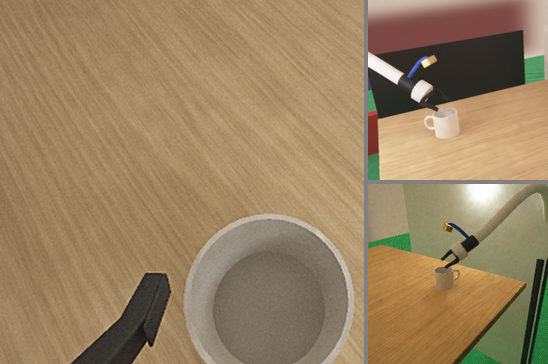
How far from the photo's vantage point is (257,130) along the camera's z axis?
291 mm

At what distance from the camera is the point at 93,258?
0.899ft

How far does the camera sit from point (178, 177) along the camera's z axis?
28.8cm

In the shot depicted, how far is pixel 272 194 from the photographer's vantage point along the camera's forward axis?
260 mm

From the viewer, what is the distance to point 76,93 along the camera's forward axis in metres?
0.357

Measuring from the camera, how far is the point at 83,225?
0.949 feet

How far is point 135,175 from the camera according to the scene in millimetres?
299

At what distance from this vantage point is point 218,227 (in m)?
0.259

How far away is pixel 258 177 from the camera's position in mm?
270
